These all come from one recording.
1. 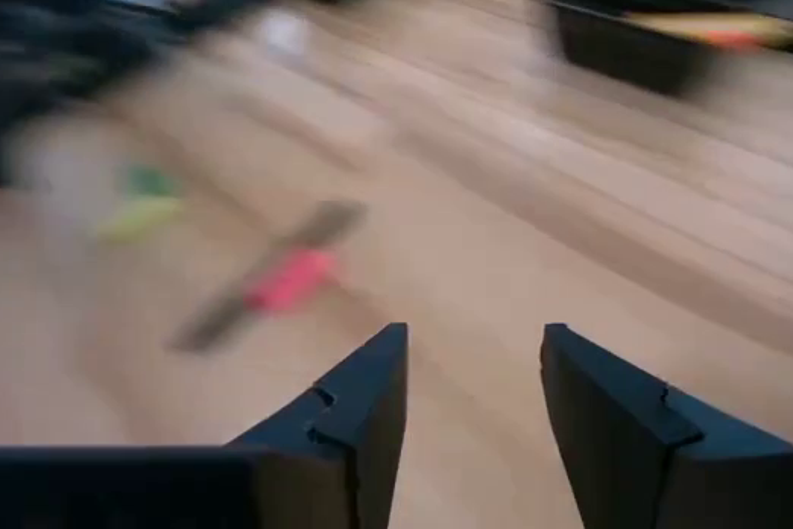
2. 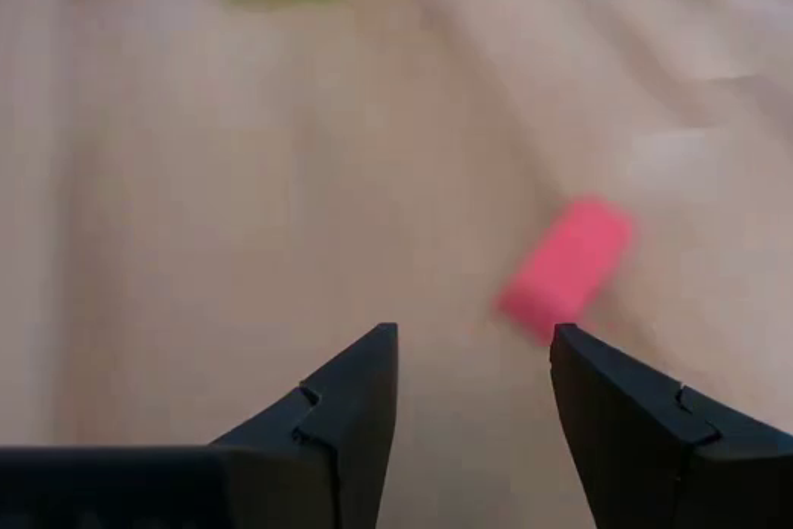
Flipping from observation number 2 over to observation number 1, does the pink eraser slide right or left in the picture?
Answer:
left
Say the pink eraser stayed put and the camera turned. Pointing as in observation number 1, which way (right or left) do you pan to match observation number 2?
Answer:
left
